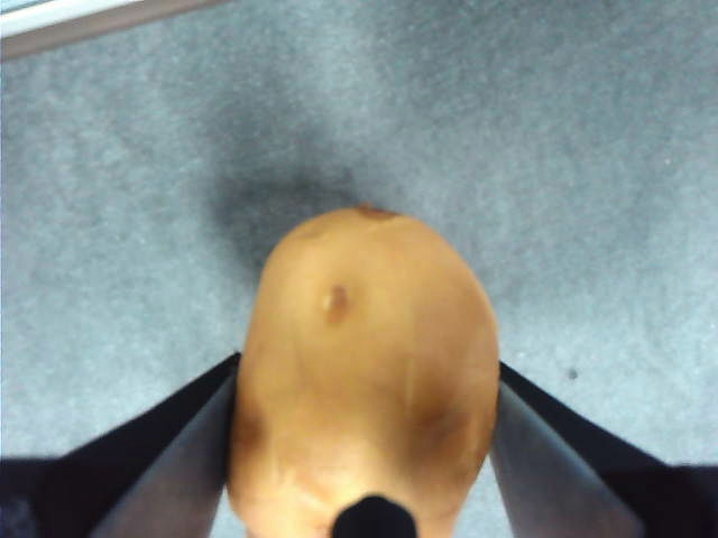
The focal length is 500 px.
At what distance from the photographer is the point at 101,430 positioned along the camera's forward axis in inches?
6.47

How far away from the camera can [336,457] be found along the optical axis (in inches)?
3.39

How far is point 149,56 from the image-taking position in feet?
0.435

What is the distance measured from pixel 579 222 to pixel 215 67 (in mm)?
106

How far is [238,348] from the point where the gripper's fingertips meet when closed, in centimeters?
4.5

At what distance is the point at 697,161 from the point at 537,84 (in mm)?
47

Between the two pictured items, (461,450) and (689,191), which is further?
(689,191)

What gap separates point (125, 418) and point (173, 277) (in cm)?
5.2

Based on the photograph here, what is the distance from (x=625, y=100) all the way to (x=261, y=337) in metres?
0.109

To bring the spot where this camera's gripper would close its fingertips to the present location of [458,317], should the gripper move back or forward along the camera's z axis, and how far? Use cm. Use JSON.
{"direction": "back", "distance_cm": 3.5}

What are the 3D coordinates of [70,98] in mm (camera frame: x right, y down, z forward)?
(-80, -45, 136)

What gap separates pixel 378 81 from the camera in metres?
0.132

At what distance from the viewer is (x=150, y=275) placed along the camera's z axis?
5.86 inches

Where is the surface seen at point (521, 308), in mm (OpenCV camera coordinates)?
(44, 12, 147)

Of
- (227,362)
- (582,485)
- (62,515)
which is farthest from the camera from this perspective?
(227,362)

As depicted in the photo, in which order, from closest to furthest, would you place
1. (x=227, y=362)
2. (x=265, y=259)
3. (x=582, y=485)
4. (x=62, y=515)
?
(x=62, y=515), (x=582, y=485), (x=227, y=362), (x=265, y=259)

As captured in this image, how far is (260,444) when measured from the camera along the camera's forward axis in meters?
0.094

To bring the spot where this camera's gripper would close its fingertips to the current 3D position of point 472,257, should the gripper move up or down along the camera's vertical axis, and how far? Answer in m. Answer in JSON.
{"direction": "up", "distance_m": 0.029}

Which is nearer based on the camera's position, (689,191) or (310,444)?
(310,444)

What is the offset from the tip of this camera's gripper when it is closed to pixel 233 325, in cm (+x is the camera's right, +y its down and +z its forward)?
(-4.0, -0.8, 1.9)

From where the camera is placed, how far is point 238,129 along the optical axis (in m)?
0.137

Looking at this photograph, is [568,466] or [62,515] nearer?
[62,515]

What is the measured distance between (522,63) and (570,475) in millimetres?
98

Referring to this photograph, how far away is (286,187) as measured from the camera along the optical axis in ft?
0.461

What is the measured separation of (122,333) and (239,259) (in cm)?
4.4

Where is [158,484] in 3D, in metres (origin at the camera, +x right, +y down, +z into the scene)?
(-0.034, 0.036, 0.083)

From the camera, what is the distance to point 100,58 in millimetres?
133
